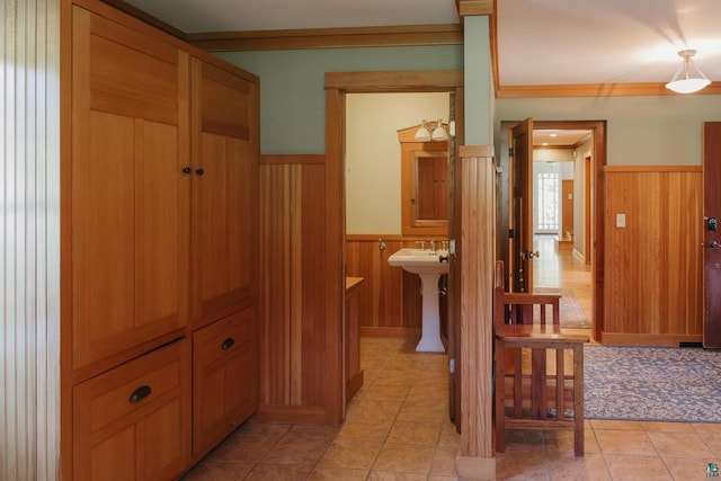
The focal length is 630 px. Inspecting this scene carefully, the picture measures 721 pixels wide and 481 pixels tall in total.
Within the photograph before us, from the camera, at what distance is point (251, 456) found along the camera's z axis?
3113 mm

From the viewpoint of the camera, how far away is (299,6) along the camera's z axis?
122 inches

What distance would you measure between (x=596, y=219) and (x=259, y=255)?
3.40 m

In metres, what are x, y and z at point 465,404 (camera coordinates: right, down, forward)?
(0.47, 0.74, 2.83)

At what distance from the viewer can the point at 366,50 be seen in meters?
3.49

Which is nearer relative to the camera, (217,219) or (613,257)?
(217,219)

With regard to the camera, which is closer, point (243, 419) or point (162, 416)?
point (162, 416)

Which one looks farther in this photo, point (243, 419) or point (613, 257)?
point (613, 257)

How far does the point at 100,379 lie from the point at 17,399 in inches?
10.1

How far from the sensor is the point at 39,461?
2.01m

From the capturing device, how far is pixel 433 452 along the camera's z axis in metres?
3.17

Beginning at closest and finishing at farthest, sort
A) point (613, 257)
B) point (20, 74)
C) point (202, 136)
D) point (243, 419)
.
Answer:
point (20, 74), point (202, 136), point (243, 419), point (613, 257)

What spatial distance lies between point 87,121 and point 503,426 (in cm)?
232

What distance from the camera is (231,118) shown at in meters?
3.22

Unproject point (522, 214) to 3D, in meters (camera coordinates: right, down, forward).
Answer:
(1.26, -0.20, 4.88)

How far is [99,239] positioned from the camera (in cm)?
217

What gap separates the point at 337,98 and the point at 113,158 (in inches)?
61.5

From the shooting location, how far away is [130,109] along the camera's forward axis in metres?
2.32

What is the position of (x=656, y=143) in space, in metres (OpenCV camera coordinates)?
(2.58, -0.84, 5.47)

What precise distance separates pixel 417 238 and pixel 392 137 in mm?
967

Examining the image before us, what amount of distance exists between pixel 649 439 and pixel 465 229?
162 centimetres

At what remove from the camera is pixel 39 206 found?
1.99 metres

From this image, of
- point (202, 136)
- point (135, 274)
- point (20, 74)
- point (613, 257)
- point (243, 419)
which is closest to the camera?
point (20, 74)
